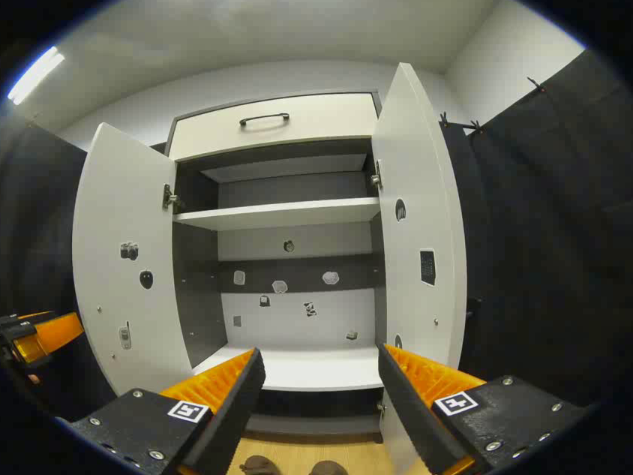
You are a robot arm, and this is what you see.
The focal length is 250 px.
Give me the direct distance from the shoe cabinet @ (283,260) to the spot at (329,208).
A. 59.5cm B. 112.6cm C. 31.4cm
C

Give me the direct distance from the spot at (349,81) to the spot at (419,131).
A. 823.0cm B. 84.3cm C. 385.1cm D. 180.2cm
D

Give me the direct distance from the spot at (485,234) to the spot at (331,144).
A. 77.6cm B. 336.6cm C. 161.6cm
A

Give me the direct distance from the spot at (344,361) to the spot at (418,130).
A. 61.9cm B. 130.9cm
A

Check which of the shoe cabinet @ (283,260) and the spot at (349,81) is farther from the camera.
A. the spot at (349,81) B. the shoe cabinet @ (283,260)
A

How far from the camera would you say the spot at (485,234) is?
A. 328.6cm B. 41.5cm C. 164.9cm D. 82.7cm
D

